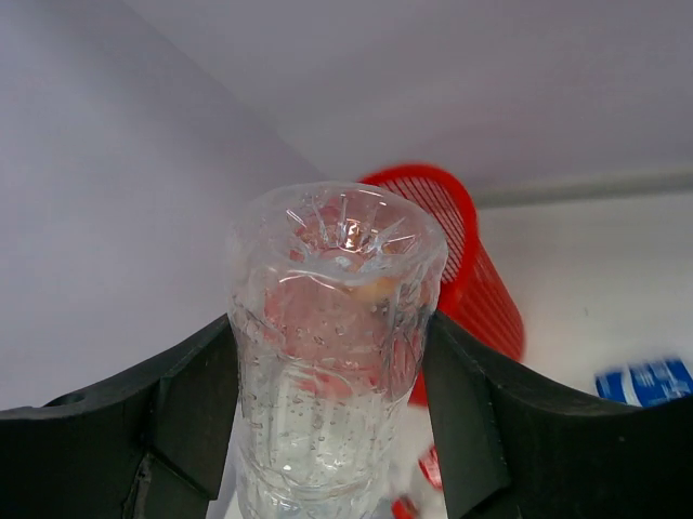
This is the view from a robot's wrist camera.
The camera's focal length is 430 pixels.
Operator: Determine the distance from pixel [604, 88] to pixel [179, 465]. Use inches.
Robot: about 20.2in
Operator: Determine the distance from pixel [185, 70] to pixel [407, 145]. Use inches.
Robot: about 14.3in
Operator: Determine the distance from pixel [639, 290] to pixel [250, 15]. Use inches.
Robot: about 21.8in
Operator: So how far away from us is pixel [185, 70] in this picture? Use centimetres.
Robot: about 65.9cm
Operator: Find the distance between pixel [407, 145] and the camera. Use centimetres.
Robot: about 64.9cm
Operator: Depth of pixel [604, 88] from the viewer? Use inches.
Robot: about 17.3in
